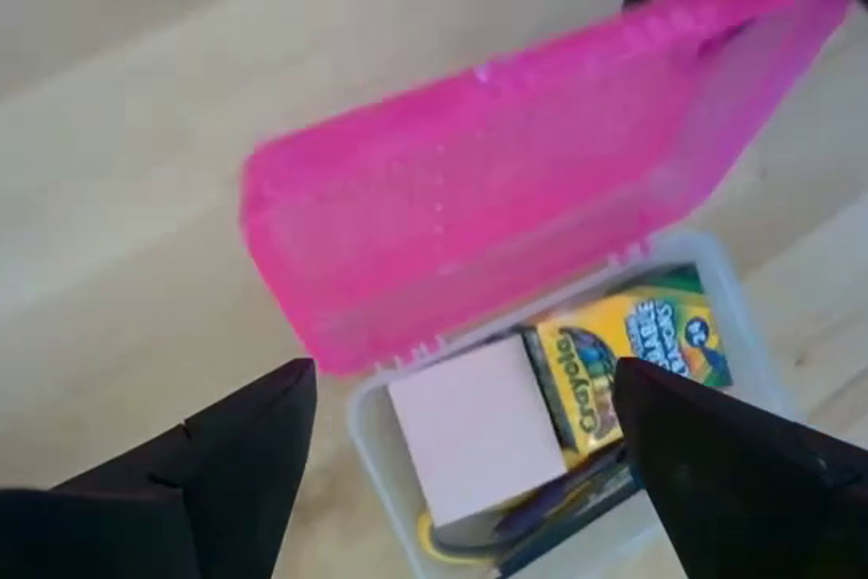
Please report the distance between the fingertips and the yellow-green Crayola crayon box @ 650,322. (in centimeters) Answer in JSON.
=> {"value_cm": 21.4}
